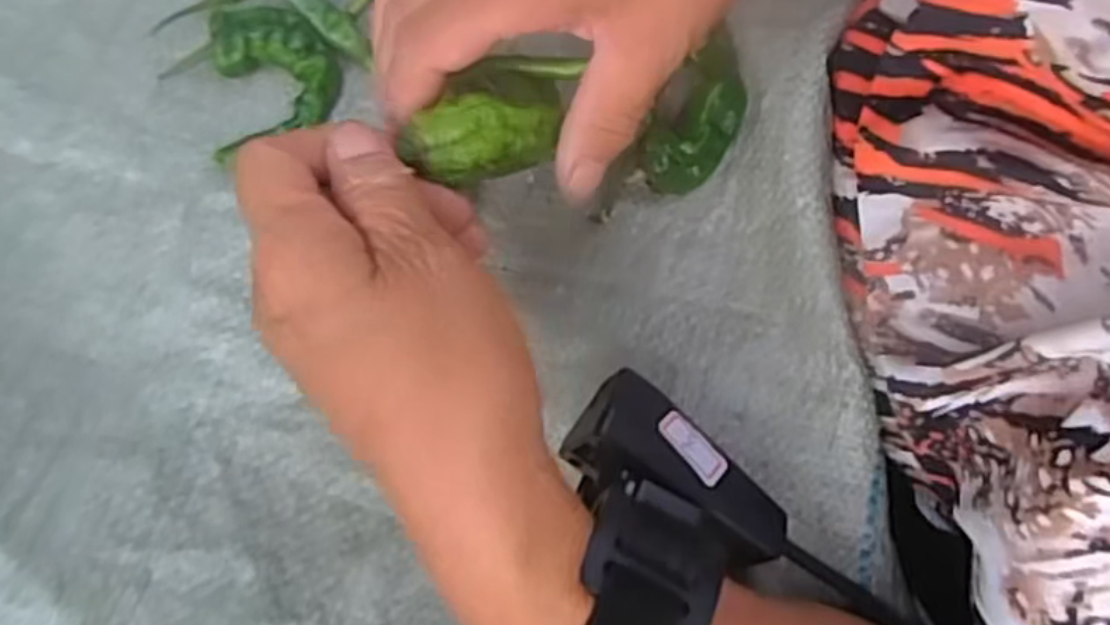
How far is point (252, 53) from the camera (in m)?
0.35
